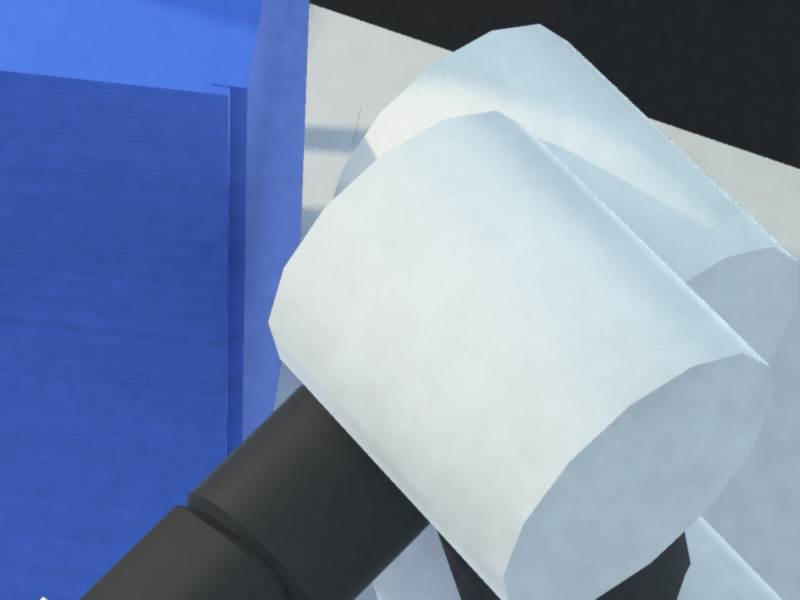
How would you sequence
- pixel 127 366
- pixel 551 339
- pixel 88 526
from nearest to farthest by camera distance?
pixel 551 339 → pixel 127 366 → pixel 88 526

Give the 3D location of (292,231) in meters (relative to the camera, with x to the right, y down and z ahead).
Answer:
(-0.044, -0.028, 1.367)

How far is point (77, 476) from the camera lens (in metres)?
1.228

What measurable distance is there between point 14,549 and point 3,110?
0.856 ft

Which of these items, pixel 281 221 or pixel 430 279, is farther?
pixel 281 221

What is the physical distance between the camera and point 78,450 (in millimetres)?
1214

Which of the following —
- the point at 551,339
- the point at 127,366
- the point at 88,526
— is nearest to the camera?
the point at 551,339

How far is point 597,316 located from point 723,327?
0.149 feet

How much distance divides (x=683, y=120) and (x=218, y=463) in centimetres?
83.7

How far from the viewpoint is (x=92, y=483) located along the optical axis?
123.0 centimetres

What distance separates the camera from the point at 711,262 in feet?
3.321

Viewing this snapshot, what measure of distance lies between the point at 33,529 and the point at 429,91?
0.297m

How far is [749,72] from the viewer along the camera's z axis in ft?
6.373

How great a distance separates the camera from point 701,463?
1001mm

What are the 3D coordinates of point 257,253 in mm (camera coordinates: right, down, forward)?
(-50, -16, 1176)

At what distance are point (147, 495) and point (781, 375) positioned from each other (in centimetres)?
30.6

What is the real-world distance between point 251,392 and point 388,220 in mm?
256

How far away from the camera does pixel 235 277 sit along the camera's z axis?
3.698 feet

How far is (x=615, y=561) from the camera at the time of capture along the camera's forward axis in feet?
3.312

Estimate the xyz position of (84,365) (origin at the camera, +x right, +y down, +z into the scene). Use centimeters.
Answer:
(-11.1, 2.3, 117.1)

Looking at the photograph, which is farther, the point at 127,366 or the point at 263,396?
the point at 263,396

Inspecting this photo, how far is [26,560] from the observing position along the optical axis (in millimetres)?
1277

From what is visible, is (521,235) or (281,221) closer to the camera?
(521,235)
